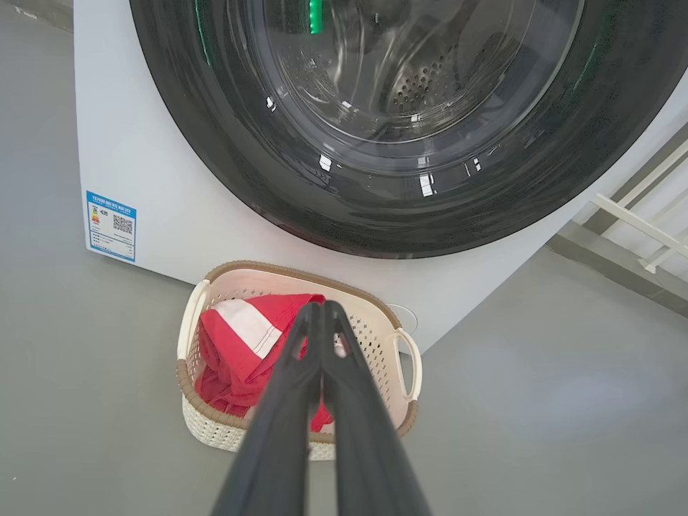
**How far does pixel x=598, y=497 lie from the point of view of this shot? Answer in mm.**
611 mm

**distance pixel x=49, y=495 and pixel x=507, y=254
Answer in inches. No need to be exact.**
22 in

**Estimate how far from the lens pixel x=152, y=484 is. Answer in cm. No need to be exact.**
35 cm

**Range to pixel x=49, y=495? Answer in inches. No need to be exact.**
12 in

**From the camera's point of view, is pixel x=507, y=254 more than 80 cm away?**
No

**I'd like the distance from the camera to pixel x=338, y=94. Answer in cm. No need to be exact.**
37 cm

